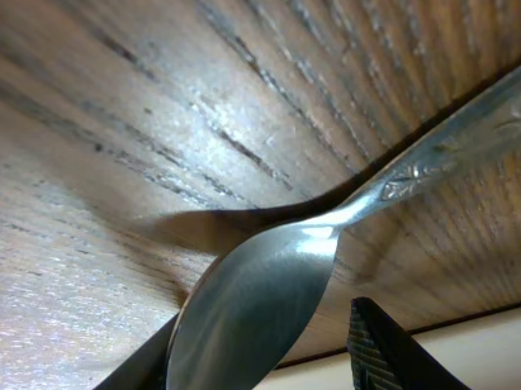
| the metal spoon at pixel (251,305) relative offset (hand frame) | left 0.2 inches, then up 0.6 inches, then back 0.4 inches |
